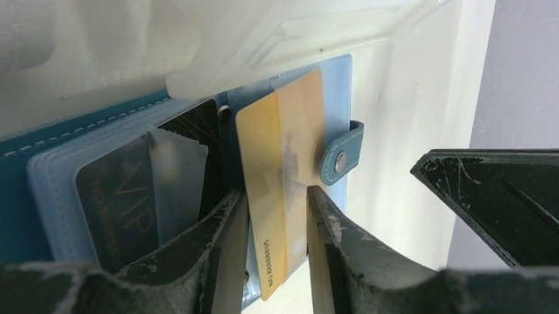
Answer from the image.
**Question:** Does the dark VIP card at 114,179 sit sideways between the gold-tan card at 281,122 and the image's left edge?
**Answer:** Yes.

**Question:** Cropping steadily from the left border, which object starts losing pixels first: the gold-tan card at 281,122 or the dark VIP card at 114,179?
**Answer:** The dark VIP card.

